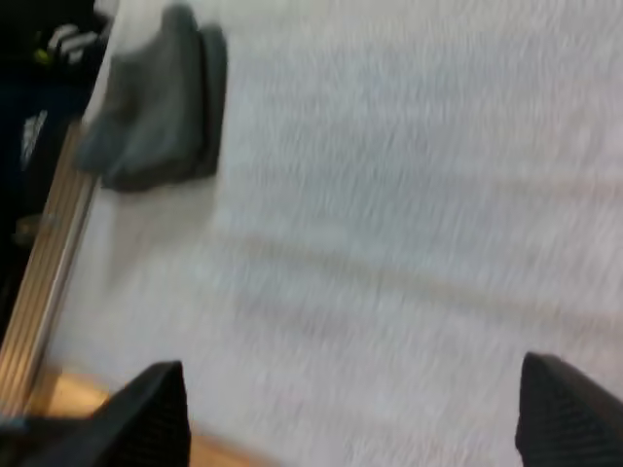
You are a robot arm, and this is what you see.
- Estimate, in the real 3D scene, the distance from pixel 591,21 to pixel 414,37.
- 12.7 cm
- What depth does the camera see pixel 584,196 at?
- 33.4 cm
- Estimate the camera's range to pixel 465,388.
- 35.2 cm
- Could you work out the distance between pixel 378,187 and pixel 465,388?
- 15.4 cm
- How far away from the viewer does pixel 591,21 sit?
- 35.4 cm
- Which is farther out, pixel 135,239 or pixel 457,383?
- Pixel 135,239
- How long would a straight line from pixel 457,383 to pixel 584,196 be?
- 13.1 cm
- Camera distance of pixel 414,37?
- 44.0 cm
